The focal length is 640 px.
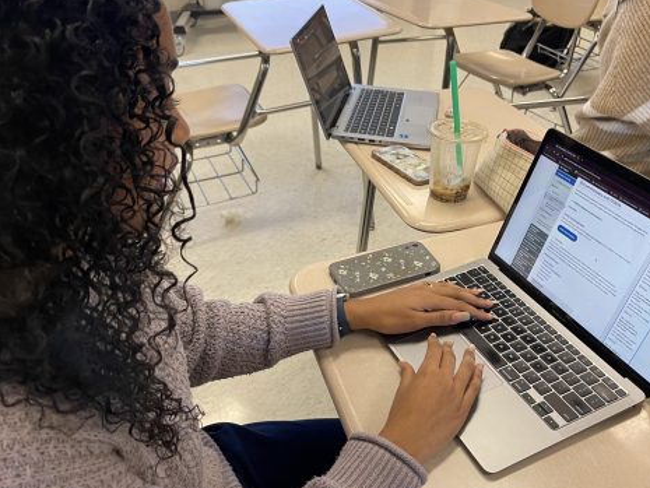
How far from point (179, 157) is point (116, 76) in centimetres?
20

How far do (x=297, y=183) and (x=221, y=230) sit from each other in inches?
17.8

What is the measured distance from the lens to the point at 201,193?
8.94ft

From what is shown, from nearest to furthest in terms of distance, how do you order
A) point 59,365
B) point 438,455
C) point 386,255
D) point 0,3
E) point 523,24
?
point 0,3 < point 59,365 < point 438,455 < point 386,255 < point 523,24

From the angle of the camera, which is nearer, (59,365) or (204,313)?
(59,365)

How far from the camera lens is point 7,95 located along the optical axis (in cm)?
45

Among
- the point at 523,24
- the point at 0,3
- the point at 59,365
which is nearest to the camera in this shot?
the point at 0,3

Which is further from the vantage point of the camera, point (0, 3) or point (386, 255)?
point (386, 255)

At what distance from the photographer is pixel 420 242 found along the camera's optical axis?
3.57 feet

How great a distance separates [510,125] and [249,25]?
3.57ft

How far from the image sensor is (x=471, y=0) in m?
2.61

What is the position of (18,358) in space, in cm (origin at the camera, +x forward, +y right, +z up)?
(51, -24, -9)

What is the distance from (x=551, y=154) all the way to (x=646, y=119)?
423 mm

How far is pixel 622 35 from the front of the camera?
3.89ft

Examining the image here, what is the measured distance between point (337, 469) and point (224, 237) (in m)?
1.81

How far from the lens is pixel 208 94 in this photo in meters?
2.46

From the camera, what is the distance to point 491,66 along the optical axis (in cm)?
270

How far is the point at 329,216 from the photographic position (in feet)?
8.40

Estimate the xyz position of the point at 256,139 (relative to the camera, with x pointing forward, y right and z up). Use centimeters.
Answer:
(315, -33, 51)

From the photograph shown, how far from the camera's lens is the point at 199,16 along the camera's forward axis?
4720 millimetres

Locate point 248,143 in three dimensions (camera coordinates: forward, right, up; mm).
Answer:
(3112, -371, 487)

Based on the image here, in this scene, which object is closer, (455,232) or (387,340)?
(387,340)

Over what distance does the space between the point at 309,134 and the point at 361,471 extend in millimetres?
2610
